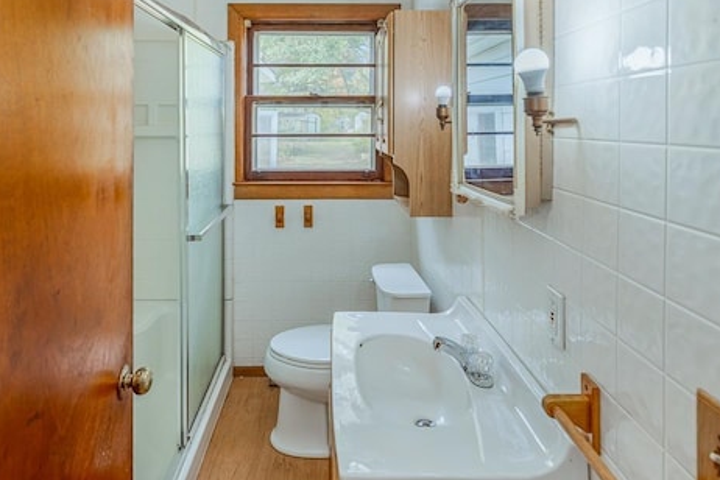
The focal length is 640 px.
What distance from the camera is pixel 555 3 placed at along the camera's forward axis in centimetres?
136

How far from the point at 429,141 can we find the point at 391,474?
55.4 inches

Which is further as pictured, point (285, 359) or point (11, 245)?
point (285, 359)

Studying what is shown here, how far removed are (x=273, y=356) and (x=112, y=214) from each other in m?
1.73

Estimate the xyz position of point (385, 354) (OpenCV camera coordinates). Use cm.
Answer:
(7, 33, 189)

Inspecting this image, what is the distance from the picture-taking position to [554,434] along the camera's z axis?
1303 millimetres

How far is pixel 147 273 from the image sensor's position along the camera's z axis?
2.61m

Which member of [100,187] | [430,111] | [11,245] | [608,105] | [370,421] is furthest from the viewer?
[430,111]

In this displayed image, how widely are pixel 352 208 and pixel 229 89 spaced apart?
2.87 feet

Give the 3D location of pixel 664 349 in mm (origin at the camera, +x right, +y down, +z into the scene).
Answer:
(434, 157, 959)

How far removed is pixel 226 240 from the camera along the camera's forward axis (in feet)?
10.9

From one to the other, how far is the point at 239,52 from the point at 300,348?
155cm

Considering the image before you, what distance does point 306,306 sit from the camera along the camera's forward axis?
3374mm

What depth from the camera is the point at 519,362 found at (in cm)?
162

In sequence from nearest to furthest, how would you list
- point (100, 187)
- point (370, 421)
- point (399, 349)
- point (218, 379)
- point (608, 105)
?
point (100, 187) → point (608, 105) → point (370, 421) → point (399, 349) → point (218, 379)

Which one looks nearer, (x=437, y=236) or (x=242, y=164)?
(x=437, y=236)

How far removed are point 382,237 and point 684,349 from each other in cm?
251

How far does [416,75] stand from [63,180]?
171cm

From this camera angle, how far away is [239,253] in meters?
3.33

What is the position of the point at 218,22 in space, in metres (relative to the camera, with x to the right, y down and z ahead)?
(-0.72, -1.10, 3.21)

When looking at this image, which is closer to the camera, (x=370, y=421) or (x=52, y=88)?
(x=52, y=88)

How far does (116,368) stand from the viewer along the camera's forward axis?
105cm

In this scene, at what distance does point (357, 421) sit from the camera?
4.63 feet
